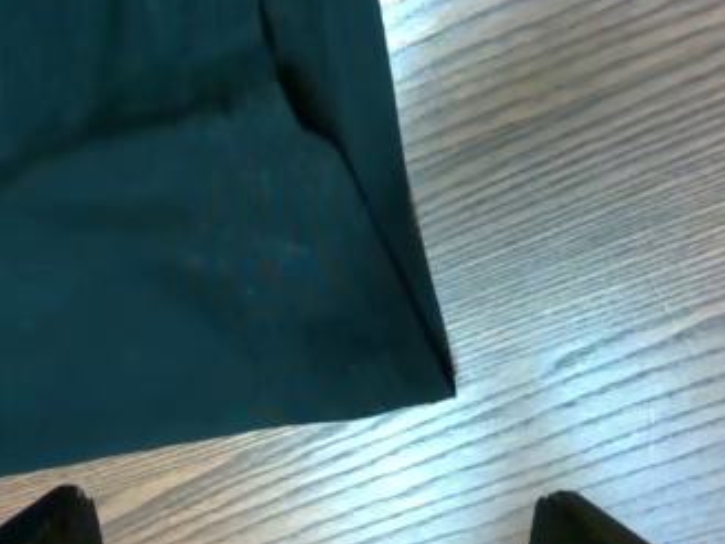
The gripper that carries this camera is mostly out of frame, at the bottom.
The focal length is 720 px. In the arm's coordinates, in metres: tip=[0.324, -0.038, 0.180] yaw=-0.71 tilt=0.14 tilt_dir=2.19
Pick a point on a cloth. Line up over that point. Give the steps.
Cloth: pixel (16, 244)
Where the gripper would land: (384, 165)
Gap right in the image ≈ -0.155 m
Gap up in the image ≈ -0.041 m
Image right, in the arm's axes = (cos(yaw), sin(yaw)) = (cos(-0.71), sin(-0.71)) = (0.758, -0.652)
Image up, in the arm's axes = (-sin(yaw), cos(yaw)) = (0.652, 0.758)
Move = gap right × image right + gap up × image up = -0.155 × (0.758, -0.652) + (-0.041) × (0.652, 0.758) = (-0.144, 0.070) m
New position = tip + move = (0.324, -0.038) + (-0.144, 0.070) = (0.180, 0.032) m
Length of the move = √((-0.144)² + 0.070²) = 0.160 m
Lined up before moving (within 0.02 m)? 0.160 ≥ 0.02, so no
